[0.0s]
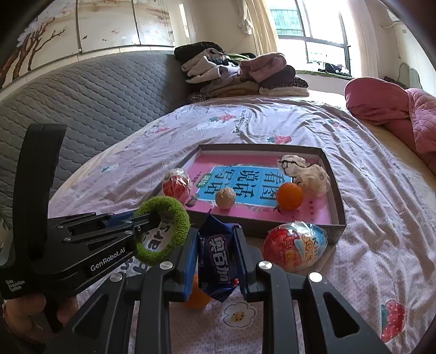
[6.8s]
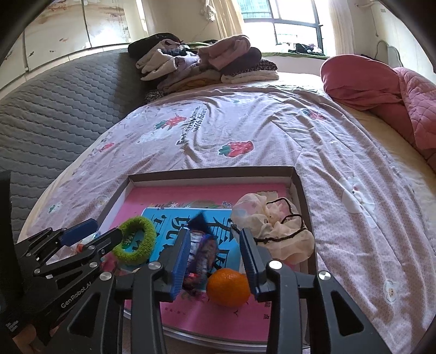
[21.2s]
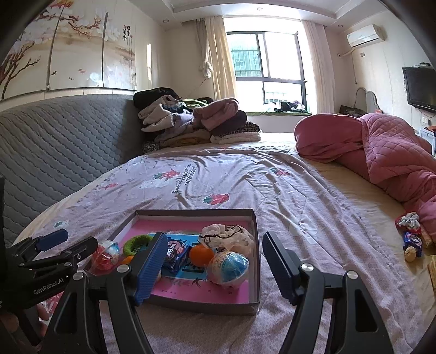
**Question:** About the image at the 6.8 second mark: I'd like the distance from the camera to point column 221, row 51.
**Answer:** Around 0.794m

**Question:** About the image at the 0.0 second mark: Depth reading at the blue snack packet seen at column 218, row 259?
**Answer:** Around 0.103m

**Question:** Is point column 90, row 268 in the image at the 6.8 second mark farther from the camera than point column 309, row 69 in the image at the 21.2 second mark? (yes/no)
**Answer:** No

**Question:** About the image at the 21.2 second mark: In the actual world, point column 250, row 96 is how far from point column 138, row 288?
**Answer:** Around 3.557m

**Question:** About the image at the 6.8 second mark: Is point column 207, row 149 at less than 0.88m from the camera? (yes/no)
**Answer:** Yes

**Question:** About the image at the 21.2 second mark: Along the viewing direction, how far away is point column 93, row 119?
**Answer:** Around 0.803m

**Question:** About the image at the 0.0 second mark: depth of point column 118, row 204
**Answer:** Around 0.324m

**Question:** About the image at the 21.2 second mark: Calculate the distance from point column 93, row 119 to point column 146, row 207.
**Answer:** Around 0.867m

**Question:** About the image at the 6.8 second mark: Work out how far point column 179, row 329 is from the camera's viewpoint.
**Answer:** Around 0.122m

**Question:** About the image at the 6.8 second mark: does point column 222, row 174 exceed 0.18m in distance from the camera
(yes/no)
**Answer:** Yes

